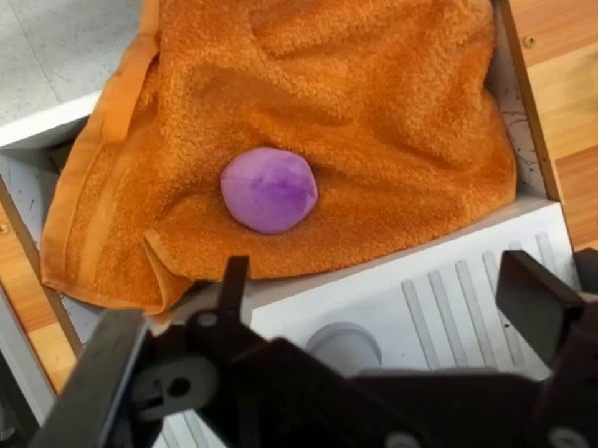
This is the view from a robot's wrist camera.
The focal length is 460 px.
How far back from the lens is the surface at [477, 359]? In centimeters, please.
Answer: Approx. 29.7 centimeters
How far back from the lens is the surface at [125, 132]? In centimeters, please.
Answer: Approx. 28.9 centimeters
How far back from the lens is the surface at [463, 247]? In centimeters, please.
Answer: Approx. 28.4 centimeters
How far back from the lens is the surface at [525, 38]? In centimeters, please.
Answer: Approx. 26.0 centimeters
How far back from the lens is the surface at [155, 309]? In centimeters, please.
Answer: Approx. 32.9 centimeters
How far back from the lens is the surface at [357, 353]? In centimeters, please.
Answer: Approx. 26.1 centimeters
